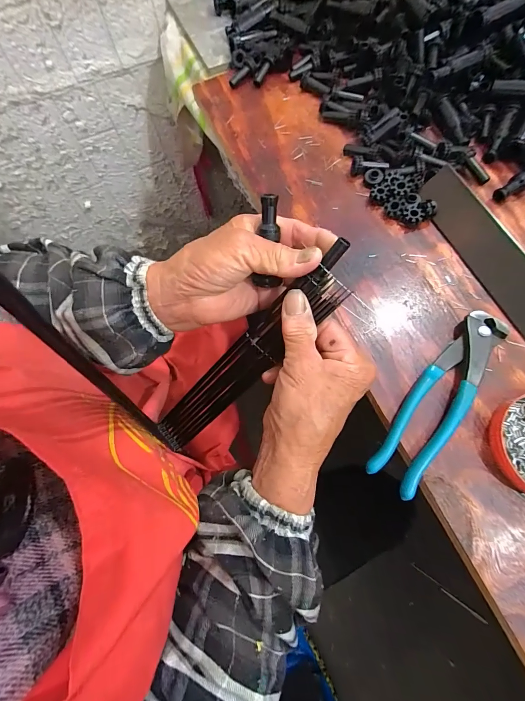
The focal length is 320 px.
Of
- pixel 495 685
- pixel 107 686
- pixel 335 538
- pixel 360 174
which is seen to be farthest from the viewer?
pixel 495 685

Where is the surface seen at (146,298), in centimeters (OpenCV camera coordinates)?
(-8.7, -3.9, 24.4)

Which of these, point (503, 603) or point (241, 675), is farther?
point (503, 603)

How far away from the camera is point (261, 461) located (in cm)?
23.1

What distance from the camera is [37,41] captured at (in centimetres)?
49.1

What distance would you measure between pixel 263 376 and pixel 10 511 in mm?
168

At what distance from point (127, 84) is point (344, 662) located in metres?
1.46

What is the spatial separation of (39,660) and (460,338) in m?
0.32

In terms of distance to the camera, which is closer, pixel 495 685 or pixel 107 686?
pixel 107 686

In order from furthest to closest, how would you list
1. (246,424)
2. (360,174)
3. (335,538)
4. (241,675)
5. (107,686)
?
(246,424) > (335,538) > (360,174) > (241,675) > (107,686)

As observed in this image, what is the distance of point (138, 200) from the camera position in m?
0.81

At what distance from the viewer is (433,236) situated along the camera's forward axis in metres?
0.32

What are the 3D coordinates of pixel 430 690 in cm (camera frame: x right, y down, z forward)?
(42.8, 86.5, 82.4)

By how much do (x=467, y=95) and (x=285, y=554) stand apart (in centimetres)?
48.1

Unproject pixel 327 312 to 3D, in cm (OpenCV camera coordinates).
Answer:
(4.8, -2.8, 23.7)

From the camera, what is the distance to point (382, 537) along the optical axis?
1.511 feet

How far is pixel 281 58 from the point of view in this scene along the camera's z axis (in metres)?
0.40

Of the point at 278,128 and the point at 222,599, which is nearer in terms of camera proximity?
the point at 222,599

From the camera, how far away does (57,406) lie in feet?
0.59

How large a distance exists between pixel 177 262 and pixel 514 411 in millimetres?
283

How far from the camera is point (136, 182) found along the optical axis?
0.76 metres

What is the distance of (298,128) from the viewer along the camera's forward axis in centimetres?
37.8

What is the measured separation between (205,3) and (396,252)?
0.51 metres
